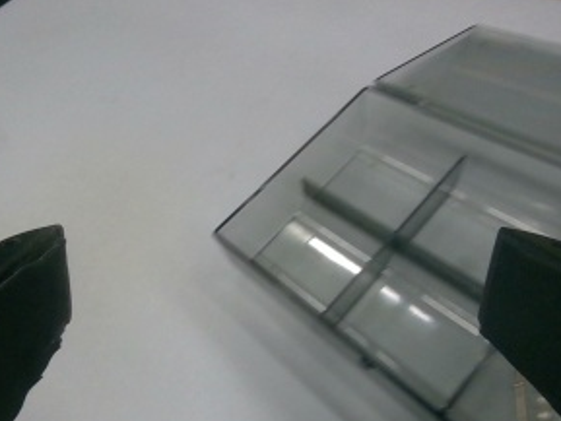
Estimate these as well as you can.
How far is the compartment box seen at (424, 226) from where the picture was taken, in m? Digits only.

0.238

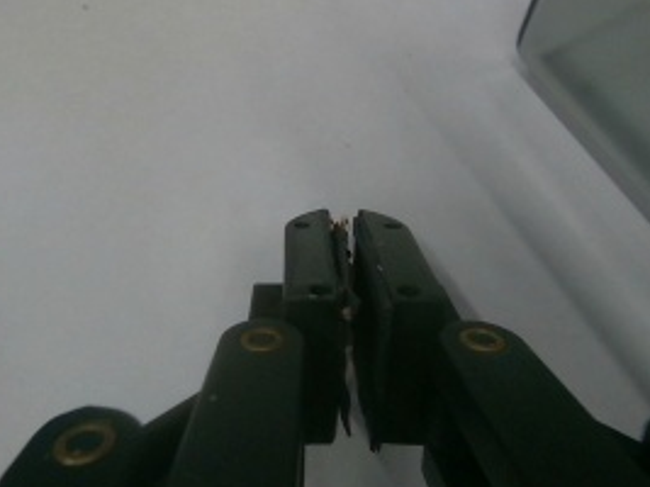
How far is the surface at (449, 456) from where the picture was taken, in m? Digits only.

0.069

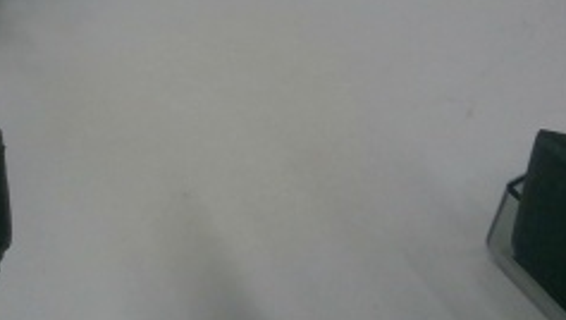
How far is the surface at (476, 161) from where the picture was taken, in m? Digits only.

0.228

